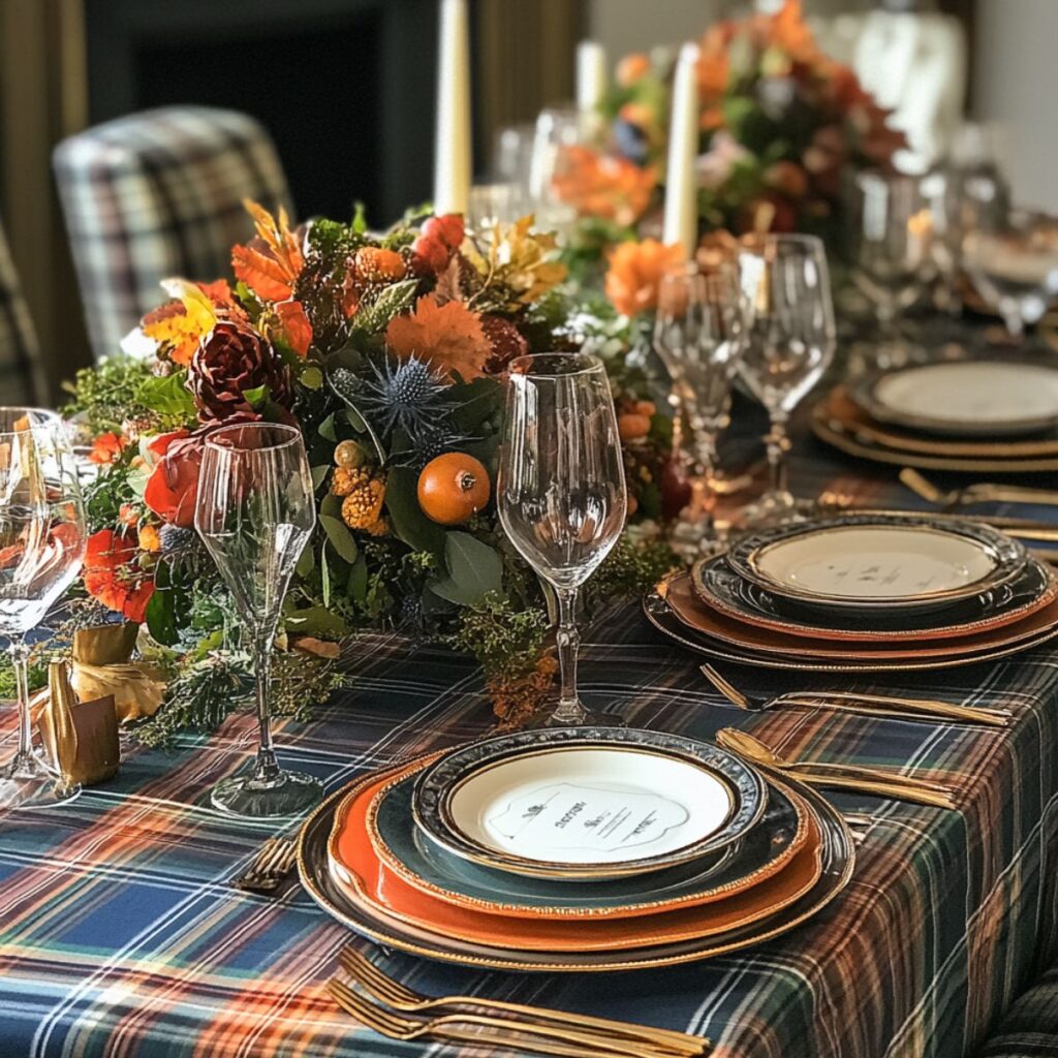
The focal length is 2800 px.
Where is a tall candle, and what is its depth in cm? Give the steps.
Location: (684, 157)
Edge pixels: (684, 254), (686, 44)
Apparent size = sqrt((686 - 684)^2 + (254 - 44)^2) = 210 px
Real size: about 19.3 cm
Distance = focal length * real size / apparent size = 2800 * 19.3 / 210 = 257.3 cm
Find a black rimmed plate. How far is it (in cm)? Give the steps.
Location: (568, 963)
Edge pixels: (322, 908), (847, 882)
Apparent size = sqrt((847 - 322)^2 + (908 - 882)^2) = 526 px
Real size: about 28.9 cm
Distance = focal length * real size / apparent size = 2800 * 28.9 / 526 = 153.8 cm
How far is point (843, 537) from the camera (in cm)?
214.9
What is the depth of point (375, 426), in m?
1.879
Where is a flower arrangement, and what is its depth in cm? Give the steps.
Location: (366, 445)
Edge pixels: (87, 564), (616, 327)
Apparent size = sqrt((616 - 87)^2 + (564 - 327)^2) = 580 px
Real size: about 39.1 cm
Distance = focal length * real size / apparent size = 2800 * 39.1 / 580 = 188.8 cm
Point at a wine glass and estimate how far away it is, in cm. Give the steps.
Location: (258, 578)
Edge pixels: (252, 426), (268, 816)
Apparent size = sqrt((268 - 252)^2 + (816 - 426)^2) = 390 px
Real size: about 23.5 cm
Distance = focal length * real size / apparent size = 2800 * 23.5 / 390 = 168.7 cm
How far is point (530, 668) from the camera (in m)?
1.873
